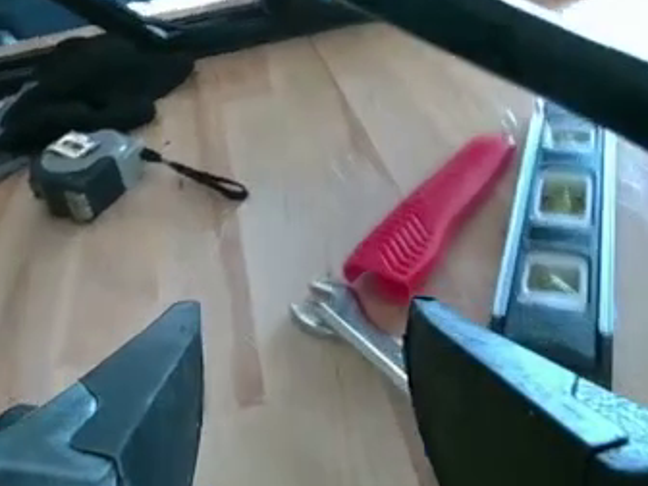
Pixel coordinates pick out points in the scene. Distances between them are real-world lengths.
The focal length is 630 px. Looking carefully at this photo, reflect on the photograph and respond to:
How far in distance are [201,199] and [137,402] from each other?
29.2 cm

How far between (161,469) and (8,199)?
36.0cm

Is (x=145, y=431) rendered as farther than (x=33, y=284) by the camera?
No

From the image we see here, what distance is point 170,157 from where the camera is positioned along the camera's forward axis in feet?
1.308

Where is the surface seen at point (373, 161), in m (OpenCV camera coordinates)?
(0.027, -0.048, 0.366)

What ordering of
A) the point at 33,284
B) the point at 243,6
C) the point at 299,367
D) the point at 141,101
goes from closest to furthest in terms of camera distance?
the point at 299,367
the point at 33,284
the point at 141,101
the point at 243,6

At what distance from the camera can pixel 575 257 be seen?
0.260 metres

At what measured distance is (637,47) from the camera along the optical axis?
446 millimetres

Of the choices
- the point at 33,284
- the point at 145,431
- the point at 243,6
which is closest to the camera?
the point at 145,431

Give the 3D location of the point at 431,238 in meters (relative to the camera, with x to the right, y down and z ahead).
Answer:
(0.045, -0.002, 0.279)

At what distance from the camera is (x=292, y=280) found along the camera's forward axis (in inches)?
11.33

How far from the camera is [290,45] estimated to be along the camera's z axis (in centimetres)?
54.1

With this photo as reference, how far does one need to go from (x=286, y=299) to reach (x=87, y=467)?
0.223 metres

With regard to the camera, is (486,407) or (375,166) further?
(375,166)

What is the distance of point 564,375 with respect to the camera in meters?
0.080

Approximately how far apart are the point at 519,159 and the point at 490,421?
28.8 cm

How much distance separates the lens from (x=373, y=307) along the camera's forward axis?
26.7cm

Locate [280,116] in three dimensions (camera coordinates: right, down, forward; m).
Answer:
(-0.031, -0.087, 0.429)

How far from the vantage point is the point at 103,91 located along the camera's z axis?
448mm

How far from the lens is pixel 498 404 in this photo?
77 mm

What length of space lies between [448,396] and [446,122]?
32.1 centimetres

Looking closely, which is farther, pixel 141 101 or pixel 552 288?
pixel 141 101

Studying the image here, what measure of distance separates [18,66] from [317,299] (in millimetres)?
429
